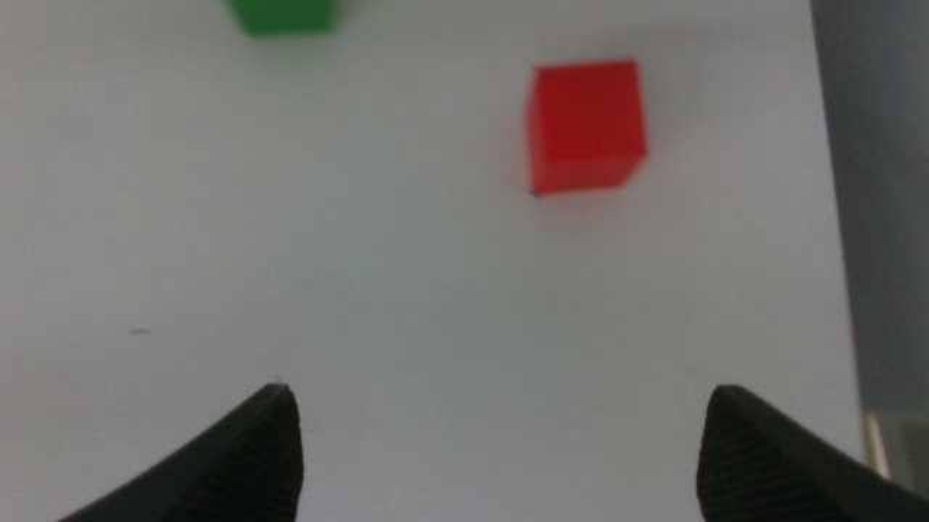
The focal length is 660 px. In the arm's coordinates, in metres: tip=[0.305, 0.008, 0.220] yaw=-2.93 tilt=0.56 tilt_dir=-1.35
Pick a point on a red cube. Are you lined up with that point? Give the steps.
Red cube: at (584, 126)
Where the gripper would land: (482, 408)
Error right in the picture ≈ 0.047 m
Error up in the picture ≈ 0.130 m
Picture right, in the arm's axes = (cos(yaw), sin(yaw)) = (cos(-2.93), sin(-2.93)) = (-0.978, -0.210)
Picture up, in the arm's axes = (-sin(yaw), cos(yaw)) = (0.210, -0.978)
Move = error right · picture right + error up · picture up = 0.047 · (-0.978, -0.210) + 0.130 · (0.210, -0.978) = (-0.019, -0.137) m
Target = tip + move = (0.305, 0.008) + (-0.019, -0.137) = (0.286, -0.129) m
Distance to move = √((-0.019)² + (-0.137)²) = 0.138 m
Lined up (within 0.02 m)? 0.138 ≥ 0.02, so no
